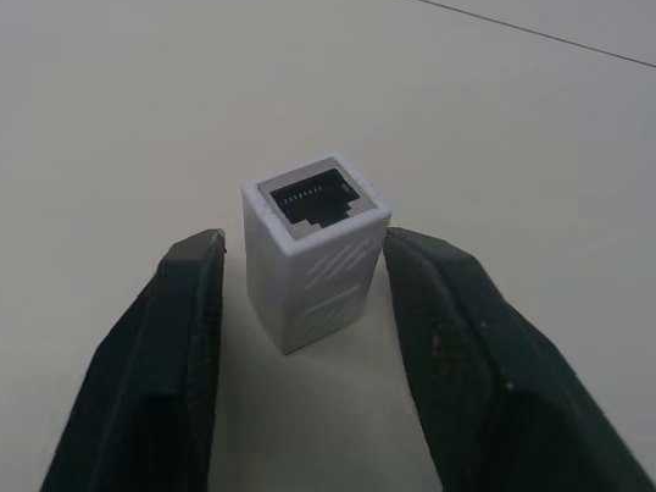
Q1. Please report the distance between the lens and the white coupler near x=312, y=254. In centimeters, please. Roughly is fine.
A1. 8

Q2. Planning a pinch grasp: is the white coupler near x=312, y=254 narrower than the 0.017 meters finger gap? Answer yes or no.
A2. No.

